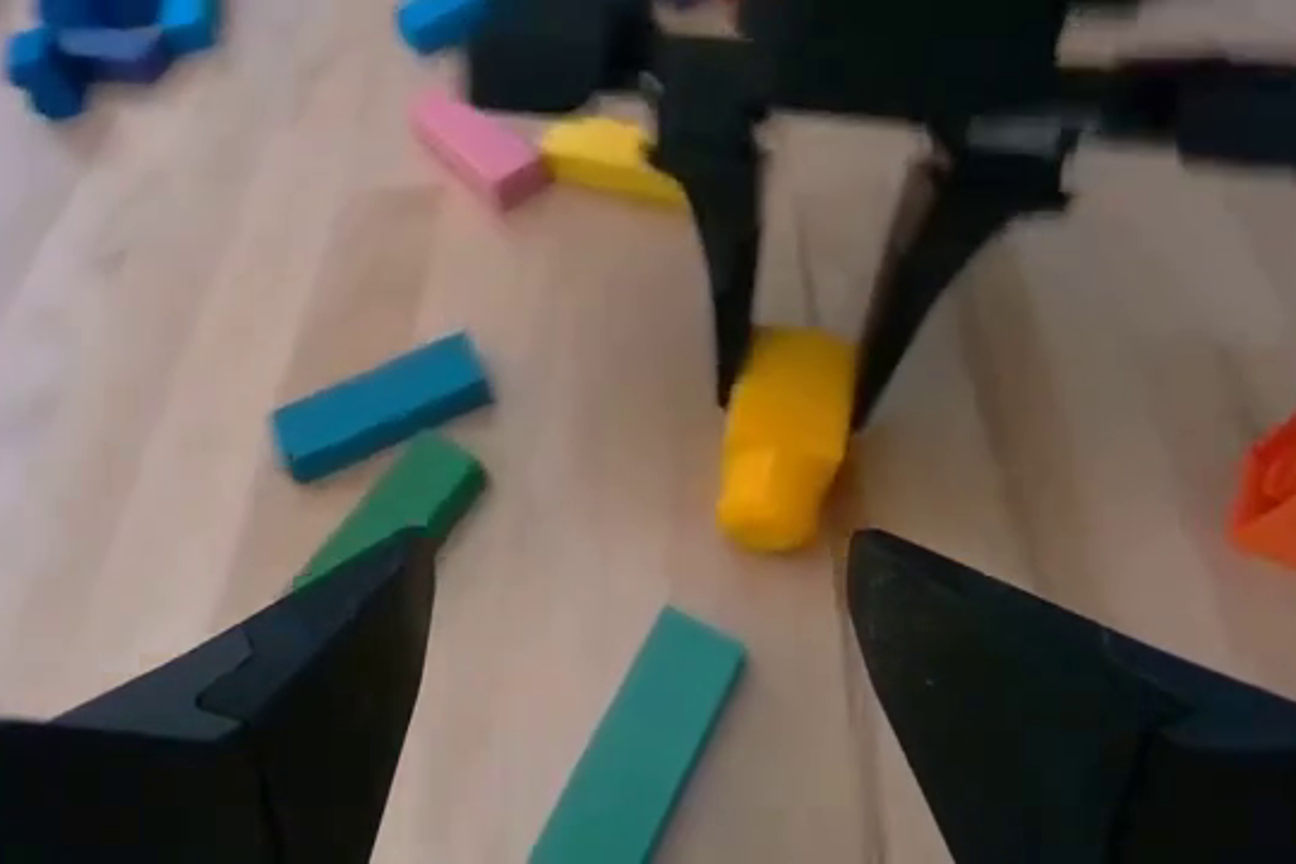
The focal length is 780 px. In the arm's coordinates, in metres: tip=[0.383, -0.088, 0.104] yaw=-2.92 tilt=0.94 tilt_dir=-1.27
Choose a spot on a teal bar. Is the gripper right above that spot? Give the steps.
Teal bar: pixel (634, 735)
Going straight down, the gripper lands at: (659, 738)
Error right in the picture: about -0.006 m
Error up in the picture: about 0.001 m
Picture right, in the arm's axes = (cos(yaw), sin(yaw)) = (cos(-2.92), sin(-2.92)) = (-0.976, -0.220)
Picture up, in the arm's axes = (-sin(yaw), cos(yaw)) = (0.220, -0.976)
Move = error right * picture right + error up * picture up = -0.006 * (-0.976, -0.220) + 0.001 * (0.220, -0.976) = (0.006, 0.000) m
New position = tip + move = (0.383, -0.088) + (0.006, 0.000) = (0.389, -0.088) m
Distance to move = sqrt(0.006^2 + 0.000^2) = 0.006 m
Lined up (within 0.02 m)? 0.006 < 0.02, so yes
